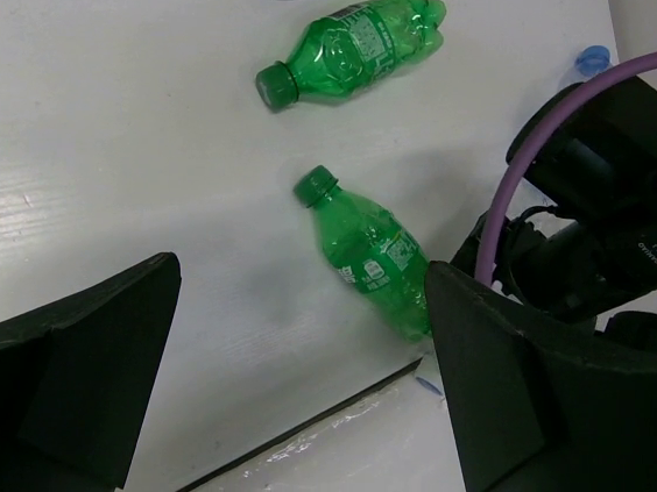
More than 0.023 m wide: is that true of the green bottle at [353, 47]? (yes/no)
Yes
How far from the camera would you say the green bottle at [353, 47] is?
32.7 cm or so.
